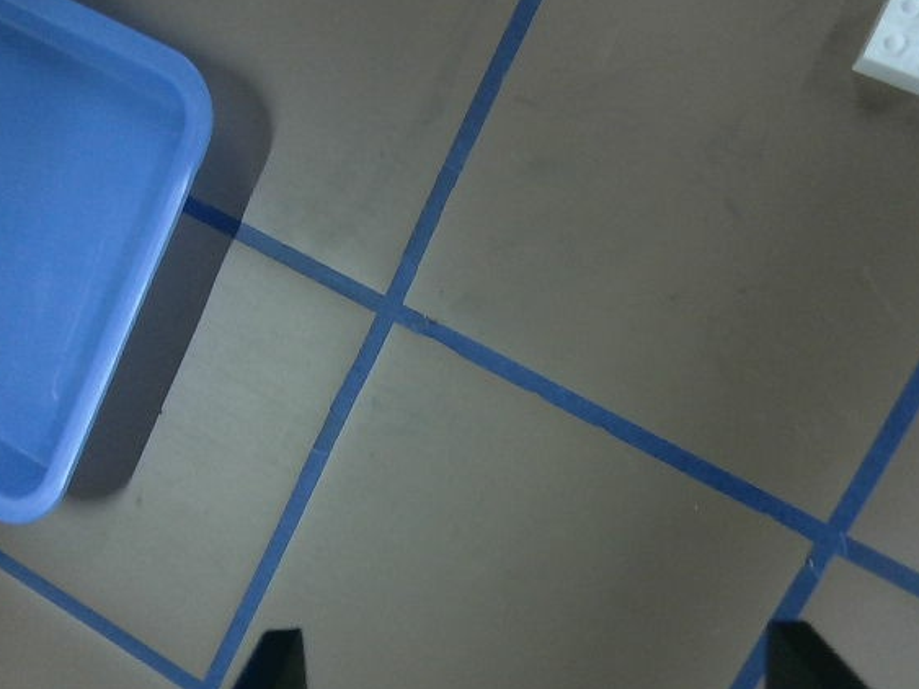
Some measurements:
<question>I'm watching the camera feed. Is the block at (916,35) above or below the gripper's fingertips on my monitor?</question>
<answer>above</answer>
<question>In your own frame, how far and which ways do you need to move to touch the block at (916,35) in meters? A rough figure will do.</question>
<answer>0.17 m to the right, 0.18 m up, 0.17 m forward</answer>
